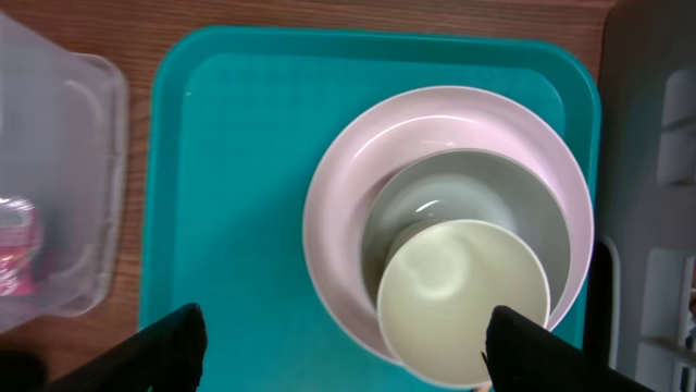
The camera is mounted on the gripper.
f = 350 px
[request] Seen through the front of a slide of this image, which side holds the small white cup at (464, 268), right or left?
[reply] Right
[request] From the camera's view, to which side is the gripper displaced from the small white cup at (464, 268), right or left?
[reply] Left
